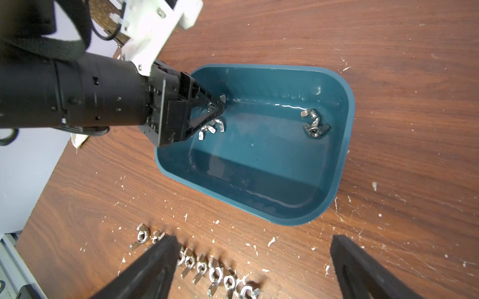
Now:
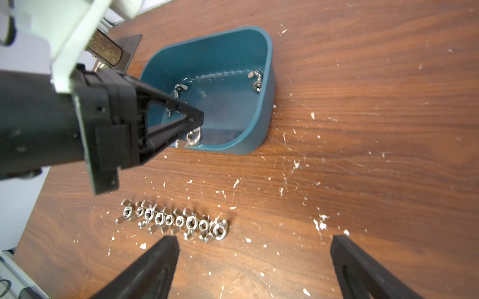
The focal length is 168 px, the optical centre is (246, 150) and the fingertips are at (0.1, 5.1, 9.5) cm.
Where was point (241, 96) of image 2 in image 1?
[292, 138]
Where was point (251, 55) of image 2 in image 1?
[312, 95]
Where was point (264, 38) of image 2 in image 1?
[343, 89]
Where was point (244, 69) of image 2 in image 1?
[296, 105]
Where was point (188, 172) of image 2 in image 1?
[215, 210]
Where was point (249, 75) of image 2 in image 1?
[302, 113]
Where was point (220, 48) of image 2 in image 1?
[276, 80]
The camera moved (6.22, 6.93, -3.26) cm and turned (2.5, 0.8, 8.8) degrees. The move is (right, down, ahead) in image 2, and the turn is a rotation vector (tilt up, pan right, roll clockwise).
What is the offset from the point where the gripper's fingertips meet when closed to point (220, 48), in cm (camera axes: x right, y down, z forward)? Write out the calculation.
In image 1: (276, 80)
Lens distortion: small
With the camera's turn undone = (276, 80) rotated by (-2.5, -0.8, -8.8) degrees = (263, 85)
Disparity in x = 263 - 220 = 43 px
Pixels from centre = 263 - 246 = 17 px
Depth = (focal length * move right - pixels from centre * move ahead) / disparity = (168 * 6.22 - 17 * (-3.26)) / 43 = (1044.96 - (-55.42)) / 43 = 1100.38 / 43 = 25.6 cm
Right of the camera ≈ -4.0 cm
Down from the camera ≈ -14.5 cm
From the fingertips = (right, down, depth) - fingertips = (-4.0, -14.5, 25.6) - (0.1, 5.1, 9.5) = (-4.1, -19.6, 16.1) cm
Would closing now pinch that exact spot? no
